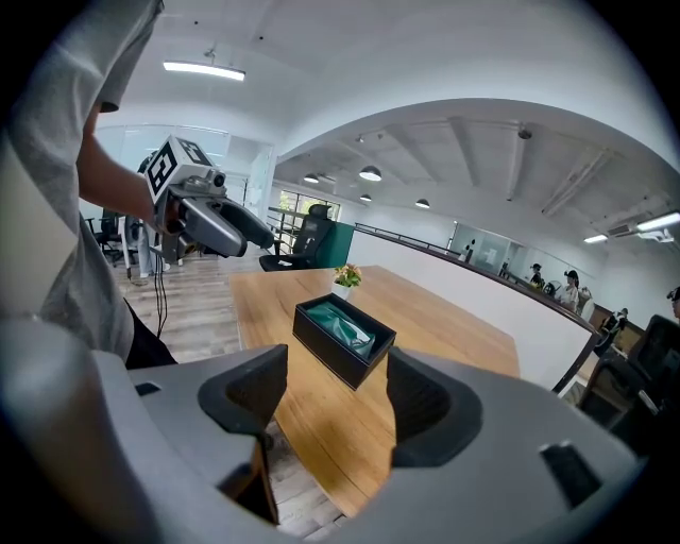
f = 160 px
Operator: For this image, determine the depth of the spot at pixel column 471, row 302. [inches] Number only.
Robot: 30.6
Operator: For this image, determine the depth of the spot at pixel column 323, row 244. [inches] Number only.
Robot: 71.3
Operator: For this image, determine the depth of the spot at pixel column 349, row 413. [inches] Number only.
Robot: 9.1
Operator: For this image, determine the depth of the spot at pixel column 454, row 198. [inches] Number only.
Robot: 186.1
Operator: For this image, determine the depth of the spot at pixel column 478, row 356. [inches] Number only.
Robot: 16.8
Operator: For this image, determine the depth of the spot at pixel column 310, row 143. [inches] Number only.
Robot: 88.6
